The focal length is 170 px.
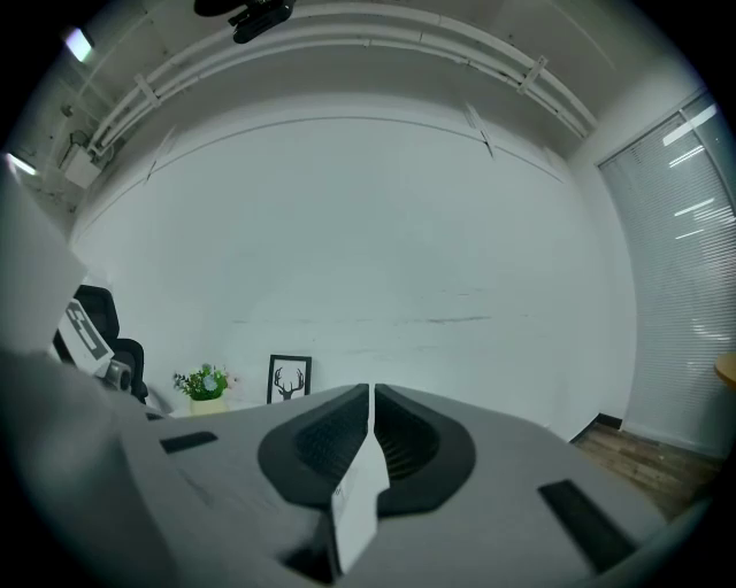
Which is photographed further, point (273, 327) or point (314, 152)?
point (314, 152)

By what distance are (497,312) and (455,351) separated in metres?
0.259

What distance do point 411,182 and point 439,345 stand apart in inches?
27.98

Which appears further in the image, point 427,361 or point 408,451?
point 427,361

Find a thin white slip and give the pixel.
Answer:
[355,494]

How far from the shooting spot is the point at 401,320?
2.002 ft

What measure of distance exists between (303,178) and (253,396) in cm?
92.5

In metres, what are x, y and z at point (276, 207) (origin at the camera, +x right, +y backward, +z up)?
(-0.393, -0.631, 0.383)

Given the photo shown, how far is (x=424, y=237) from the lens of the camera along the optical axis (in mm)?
660

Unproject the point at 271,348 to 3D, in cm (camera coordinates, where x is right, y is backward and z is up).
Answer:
(-35.2, -56.4, -18.1)

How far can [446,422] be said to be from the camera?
0.059 metres

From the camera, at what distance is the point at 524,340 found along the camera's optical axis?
0.638 m

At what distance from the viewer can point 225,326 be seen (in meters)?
0.557

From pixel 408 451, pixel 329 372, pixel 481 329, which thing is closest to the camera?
pixel 408 451

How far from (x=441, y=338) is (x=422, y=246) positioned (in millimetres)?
361

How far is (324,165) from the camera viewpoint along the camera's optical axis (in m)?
0.672

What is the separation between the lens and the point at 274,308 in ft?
1.912

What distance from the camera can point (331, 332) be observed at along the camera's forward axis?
588 millimetres
